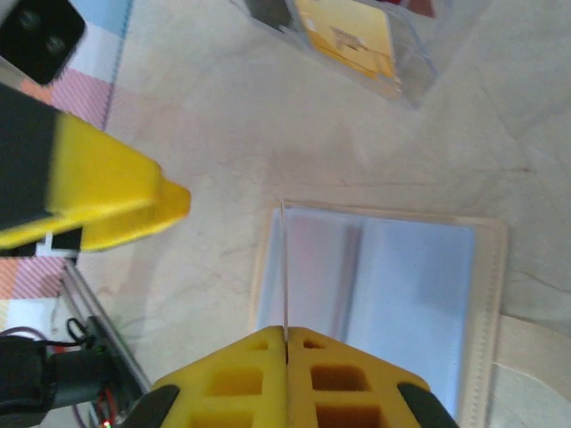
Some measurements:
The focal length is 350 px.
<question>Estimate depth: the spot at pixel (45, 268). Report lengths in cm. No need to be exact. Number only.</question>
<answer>67</answer>
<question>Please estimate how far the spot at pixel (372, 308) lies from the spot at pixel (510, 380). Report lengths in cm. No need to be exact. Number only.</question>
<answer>7</answer>
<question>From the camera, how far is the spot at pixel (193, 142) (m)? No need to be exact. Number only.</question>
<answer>0.37</answer>
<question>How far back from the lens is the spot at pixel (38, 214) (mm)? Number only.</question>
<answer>111</answer>
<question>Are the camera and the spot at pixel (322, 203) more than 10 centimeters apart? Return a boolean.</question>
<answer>True</answer>
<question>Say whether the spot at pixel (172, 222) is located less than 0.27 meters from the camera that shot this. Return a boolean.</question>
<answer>True</answer>
